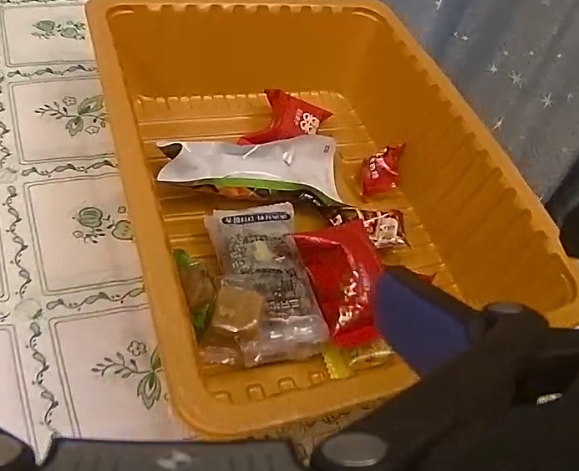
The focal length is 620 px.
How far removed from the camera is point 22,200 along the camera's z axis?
315 mm

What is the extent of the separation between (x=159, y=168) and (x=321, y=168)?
0.093 metres

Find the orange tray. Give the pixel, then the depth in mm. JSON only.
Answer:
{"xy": [483, 168], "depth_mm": 344}

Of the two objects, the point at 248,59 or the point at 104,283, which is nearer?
the point at 104,283

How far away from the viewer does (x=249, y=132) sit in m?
0.397

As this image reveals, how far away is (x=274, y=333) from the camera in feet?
0.933

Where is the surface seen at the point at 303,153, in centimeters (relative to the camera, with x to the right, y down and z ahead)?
(0.8, -4.7, 36.1)

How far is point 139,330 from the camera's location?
0.949 ft

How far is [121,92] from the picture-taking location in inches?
11.64

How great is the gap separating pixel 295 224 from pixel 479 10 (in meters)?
0.914

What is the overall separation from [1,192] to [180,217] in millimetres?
100

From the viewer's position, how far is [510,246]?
1.078 feet

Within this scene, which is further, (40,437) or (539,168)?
(539,168)

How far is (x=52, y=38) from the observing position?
15.64 inches

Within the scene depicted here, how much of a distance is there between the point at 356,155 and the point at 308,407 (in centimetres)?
22.5

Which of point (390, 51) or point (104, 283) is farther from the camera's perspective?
point (390, 51)

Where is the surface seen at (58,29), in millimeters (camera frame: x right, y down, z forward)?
(-163, -145, 405)

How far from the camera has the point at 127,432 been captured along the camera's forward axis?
25.7 cm
